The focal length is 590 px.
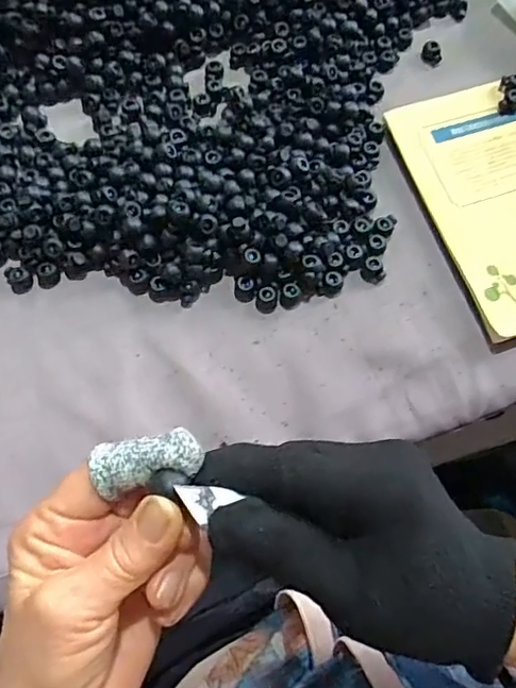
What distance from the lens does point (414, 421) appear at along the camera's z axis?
15.89 inches

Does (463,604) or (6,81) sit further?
(6,81)

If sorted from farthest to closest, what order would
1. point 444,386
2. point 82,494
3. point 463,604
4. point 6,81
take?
point 6,81
point 444,386
point 82,494
point 463,604

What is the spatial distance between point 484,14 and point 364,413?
1.250 ft

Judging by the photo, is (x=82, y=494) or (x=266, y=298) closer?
(x=82, y=494)

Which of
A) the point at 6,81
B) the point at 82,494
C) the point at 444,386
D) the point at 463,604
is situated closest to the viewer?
the point at 463,604

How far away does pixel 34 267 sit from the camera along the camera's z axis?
430mm

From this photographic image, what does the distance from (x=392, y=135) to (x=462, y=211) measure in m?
0.086

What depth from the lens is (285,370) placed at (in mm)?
415

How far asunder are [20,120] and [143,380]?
0.242m

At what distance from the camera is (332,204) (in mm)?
444

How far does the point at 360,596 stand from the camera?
21.1 cm

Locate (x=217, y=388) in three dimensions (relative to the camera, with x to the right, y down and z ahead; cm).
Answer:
(-2.7, 3.0, 41.0)

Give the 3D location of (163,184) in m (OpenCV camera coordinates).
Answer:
(-0.070, -0.119, 0.438)

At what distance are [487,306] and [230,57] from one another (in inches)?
11.82

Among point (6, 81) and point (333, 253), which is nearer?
point (333, 253)

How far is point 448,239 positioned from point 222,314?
0.179m

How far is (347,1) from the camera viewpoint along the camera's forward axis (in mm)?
497

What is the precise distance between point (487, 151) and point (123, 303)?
310 mm

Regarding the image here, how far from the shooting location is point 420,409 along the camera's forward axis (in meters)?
0.407

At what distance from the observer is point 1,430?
399 millimetres

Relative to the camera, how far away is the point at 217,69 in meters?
0.501

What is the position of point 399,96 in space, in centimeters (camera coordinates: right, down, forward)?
(12.1, -21.2, 49.6)
